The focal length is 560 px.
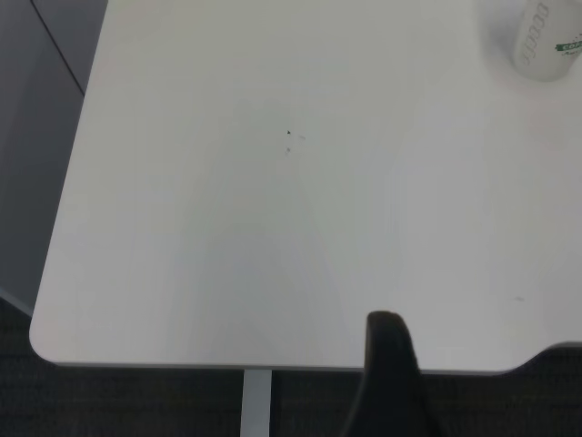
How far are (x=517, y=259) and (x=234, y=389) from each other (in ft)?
2.96

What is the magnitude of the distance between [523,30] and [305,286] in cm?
32.9

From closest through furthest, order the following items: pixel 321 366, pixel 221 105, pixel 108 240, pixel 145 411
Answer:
pixel 321 366 → pixel 108 240 → pixel 221 105 → pixel 145 411

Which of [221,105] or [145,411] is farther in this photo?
[145,411]

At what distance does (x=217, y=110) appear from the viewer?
571mm

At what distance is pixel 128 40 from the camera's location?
61.6 centimetres

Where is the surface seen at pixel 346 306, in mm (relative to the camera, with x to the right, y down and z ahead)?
(42, 69, 474)

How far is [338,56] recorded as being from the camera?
0.60m

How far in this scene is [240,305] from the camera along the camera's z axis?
477 mm

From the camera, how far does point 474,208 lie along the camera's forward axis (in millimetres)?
513

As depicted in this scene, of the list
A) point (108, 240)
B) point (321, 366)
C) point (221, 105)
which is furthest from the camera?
point (221, 105)

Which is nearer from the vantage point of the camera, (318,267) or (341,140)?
(318,267)

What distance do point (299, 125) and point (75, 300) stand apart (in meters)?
0.27

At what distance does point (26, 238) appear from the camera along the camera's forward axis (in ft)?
3.10

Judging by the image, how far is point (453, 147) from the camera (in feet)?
1.78

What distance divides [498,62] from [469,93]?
0.05 meters

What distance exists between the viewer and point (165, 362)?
0.46 meters

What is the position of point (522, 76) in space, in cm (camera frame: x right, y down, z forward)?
(23.2, -15.4, 58.0)

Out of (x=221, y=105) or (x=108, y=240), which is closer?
(x=108, y=240)

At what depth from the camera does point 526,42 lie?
552 millimetres

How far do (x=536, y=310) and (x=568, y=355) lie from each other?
93.0 centimetres

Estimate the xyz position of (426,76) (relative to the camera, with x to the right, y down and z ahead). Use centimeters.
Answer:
(13.5, -15.6, 58.3)

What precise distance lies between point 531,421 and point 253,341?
38.49 inches
